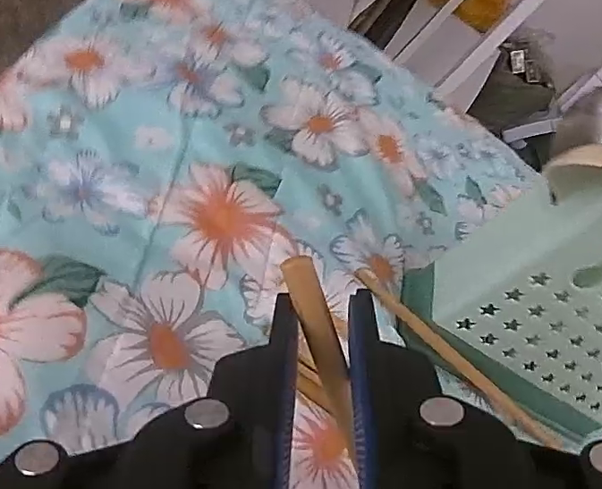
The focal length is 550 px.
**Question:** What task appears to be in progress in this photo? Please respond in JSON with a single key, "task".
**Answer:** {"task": "picking up wooden sticks from a floral cloth, possibly to place them in the green container"}

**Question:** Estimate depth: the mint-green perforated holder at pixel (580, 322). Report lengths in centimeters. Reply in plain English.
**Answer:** 25.3 centimeters.

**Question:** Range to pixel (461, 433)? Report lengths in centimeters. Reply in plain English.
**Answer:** I'd say 7.5 centimeters.

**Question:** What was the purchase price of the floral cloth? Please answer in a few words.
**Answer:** The photo cannot tell.

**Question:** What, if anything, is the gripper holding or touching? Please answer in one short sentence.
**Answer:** The gripper is holding a light-brown, wooden-looking stick between its dark fingers.

